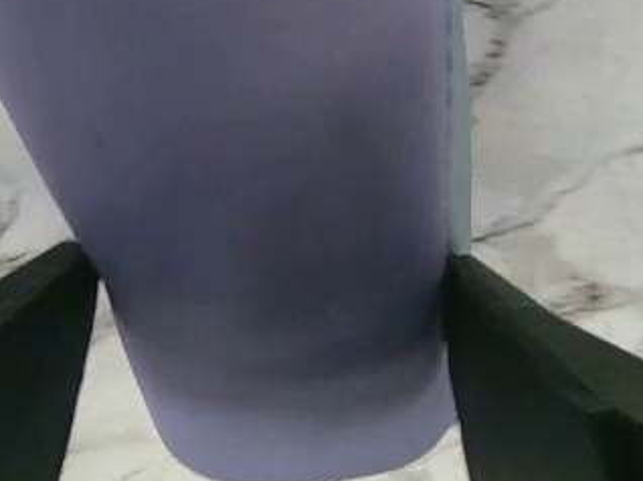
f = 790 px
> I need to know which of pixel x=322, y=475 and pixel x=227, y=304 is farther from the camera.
pixel x=322, y=475
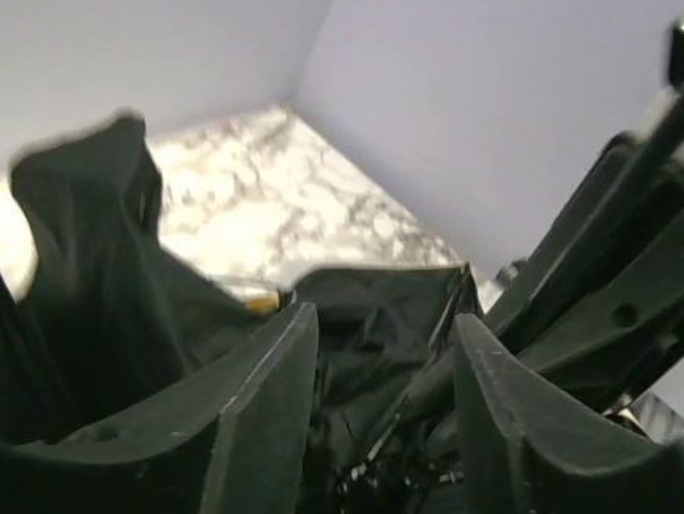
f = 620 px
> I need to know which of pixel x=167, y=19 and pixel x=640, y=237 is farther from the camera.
pixel x=167, y=19
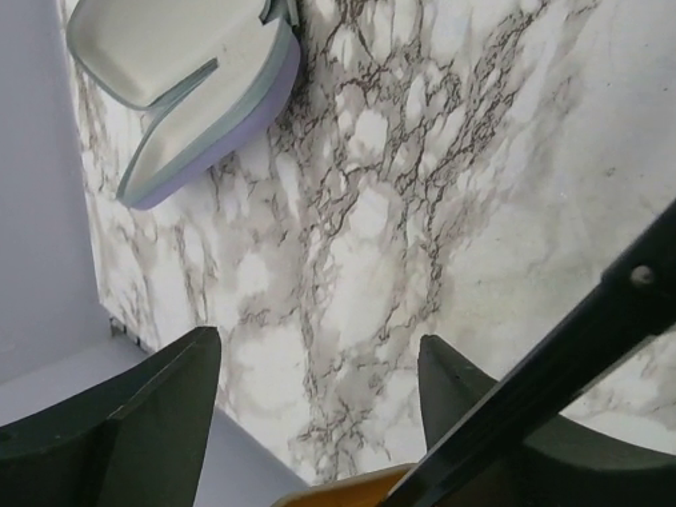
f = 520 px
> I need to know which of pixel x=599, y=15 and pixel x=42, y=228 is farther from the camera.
pixel x=42, y=228
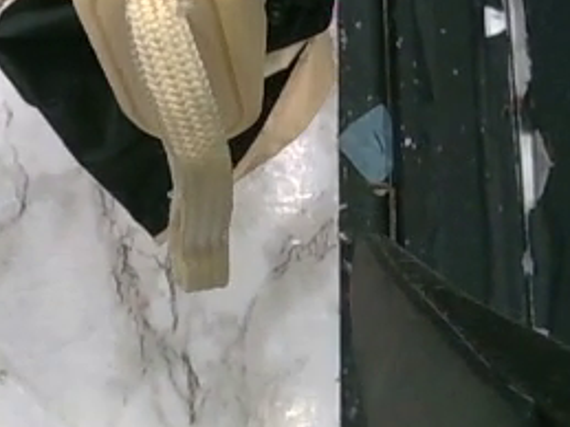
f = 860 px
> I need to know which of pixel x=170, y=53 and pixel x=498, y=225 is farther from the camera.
pixel x=498, y=225
